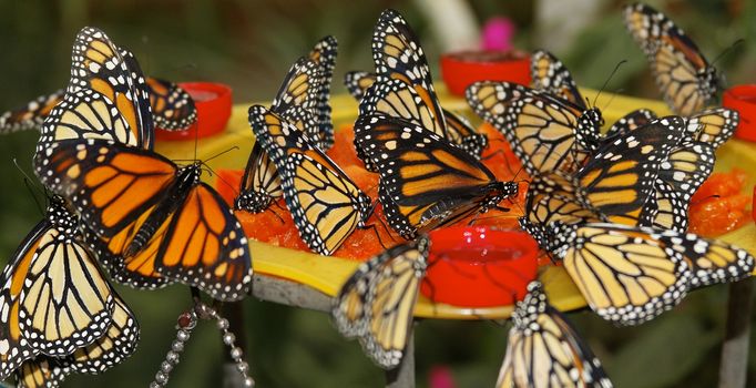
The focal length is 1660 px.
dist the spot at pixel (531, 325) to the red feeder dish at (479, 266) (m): 0.030
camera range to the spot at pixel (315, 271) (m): 0.638
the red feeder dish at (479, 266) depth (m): 0.610
